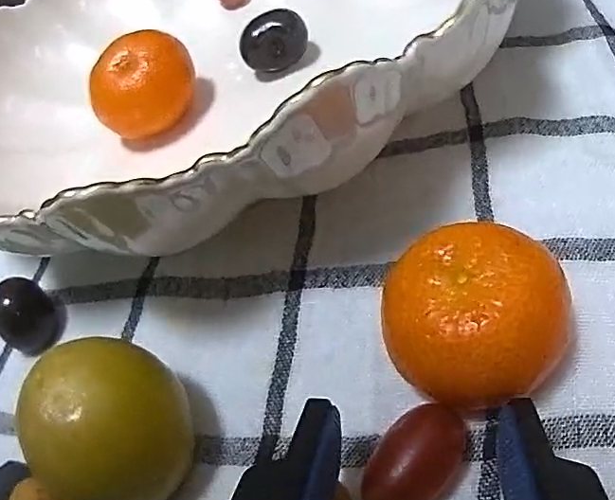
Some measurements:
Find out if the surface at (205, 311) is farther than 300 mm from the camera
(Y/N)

N

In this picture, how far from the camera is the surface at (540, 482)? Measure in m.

About 0.078 m from the camera.

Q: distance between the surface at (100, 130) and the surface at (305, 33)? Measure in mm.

107 mm or so.

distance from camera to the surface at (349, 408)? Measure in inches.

Somewhere near 5.8 in.

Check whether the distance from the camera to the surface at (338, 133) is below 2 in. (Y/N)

N

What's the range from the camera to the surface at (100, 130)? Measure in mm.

It's roughly 262 mm from the lens.

